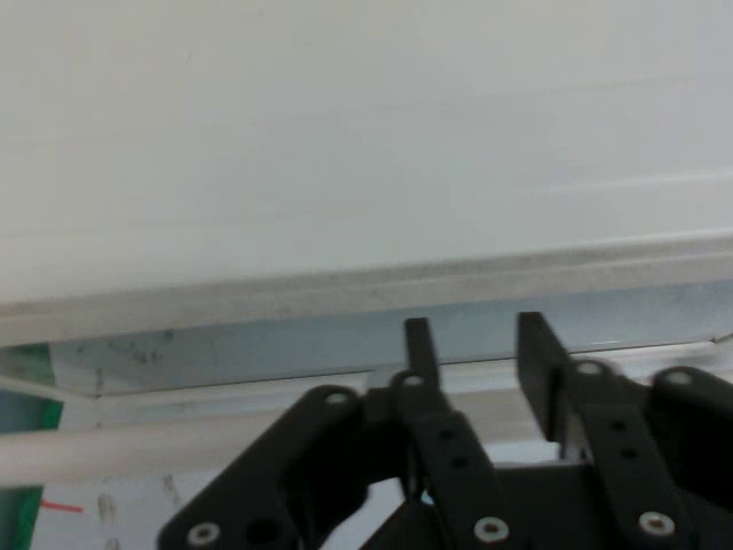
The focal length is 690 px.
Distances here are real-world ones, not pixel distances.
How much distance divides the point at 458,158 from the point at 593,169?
39mm

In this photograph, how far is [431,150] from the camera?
204mm

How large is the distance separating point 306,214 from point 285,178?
13 mm

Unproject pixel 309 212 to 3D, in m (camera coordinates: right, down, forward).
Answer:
(-0.017, -0.018, 0.203)

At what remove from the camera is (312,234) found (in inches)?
7.97

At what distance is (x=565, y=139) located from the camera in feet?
0.665

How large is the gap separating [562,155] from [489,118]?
0.078 ft

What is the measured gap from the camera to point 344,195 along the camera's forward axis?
0.667 feet

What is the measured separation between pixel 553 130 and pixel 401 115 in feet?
0.146

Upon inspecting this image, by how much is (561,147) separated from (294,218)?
3.17 inches

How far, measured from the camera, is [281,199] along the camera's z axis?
0.204 m

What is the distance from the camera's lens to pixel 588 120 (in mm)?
203

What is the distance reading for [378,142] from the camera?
0.204 meters

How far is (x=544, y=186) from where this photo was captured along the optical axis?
0.661 ft

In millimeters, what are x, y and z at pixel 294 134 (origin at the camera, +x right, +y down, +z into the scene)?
(-21, -41, 205)

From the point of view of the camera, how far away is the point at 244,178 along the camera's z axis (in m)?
0.205

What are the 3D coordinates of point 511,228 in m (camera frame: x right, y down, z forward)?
(0.042, -0.013, 0.201)
